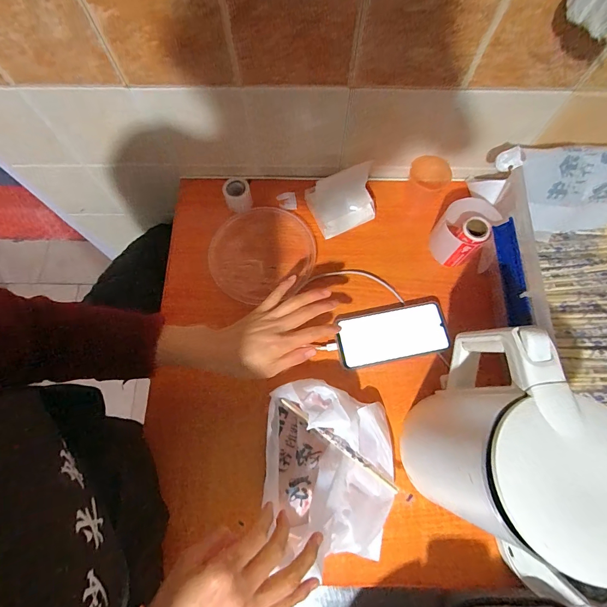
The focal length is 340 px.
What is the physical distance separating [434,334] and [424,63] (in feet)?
1.19

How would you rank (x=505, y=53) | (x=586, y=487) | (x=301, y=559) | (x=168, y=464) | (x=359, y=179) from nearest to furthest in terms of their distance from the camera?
1. (x=586, y=487)
2. (x=301, y=559)
3. (x=505, y=53)
4. (x=168, y=464)
5. (x=359, y=179)

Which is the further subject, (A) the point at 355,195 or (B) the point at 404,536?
(A) the point at 355,195

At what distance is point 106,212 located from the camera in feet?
2.44

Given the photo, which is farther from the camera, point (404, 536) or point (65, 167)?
point (65, 167)

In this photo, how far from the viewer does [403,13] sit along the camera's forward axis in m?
0.38

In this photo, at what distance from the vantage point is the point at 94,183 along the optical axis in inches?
25.60

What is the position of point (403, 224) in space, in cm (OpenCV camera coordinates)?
(17.6, -14.0, 60.9)

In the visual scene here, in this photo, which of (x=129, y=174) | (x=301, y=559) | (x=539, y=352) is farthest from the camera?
(x=129, y=174)

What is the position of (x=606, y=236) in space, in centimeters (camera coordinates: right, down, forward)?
(49.8, -11.1, 56.7)

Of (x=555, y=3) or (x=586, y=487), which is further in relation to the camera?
(x=555, y=3)

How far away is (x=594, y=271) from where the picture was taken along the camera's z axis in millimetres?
517

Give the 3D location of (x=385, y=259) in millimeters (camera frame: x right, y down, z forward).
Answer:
(141, -75, 590)

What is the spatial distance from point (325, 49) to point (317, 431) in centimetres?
49.0

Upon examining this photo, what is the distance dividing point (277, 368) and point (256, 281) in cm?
19.2

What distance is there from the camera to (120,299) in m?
0.71

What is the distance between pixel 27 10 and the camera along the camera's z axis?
14.62 inches

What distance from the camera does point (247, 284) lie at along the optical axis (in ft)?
1.88

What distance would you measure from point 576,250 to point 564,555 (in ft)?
1.56

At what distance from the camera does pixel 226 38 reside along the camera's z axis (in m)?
0.41

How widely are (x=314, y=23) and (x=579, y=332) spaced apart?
515 millimetres

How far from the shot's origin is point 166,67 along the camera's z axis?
0.43 m

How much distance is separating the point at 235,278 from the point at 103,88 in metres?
0.31
